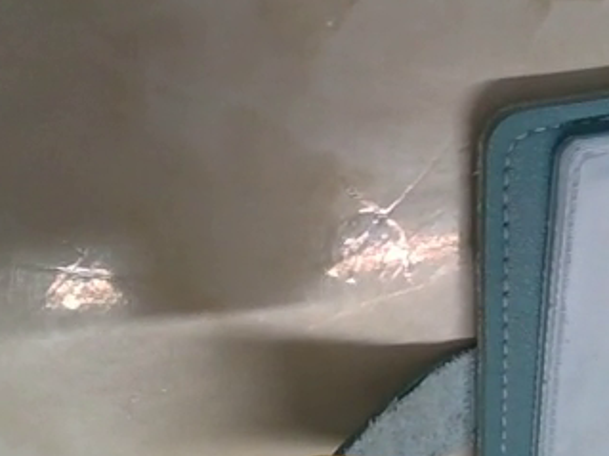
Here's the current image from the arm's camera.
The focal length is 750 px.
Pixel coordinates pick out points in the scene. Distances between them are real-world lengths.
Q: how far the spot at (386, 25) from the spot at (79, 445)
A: about 0.078 m
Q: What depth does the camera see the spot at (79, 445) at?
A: about 0.118 m
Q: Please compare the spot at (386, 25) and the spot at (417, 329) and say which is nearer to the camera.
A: the spot at (386, 25)
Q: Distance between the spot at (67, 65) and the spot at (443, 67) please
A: about 0.048 m
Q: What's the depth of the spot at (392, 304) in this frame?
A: about 0.117 m
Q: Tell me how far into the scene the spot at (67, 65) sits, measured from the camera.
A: about 0.093 m
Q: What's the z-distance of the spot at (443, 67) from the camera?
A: about 0.101 m
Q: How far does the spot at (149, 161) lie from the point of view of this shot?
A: about 0.100 m
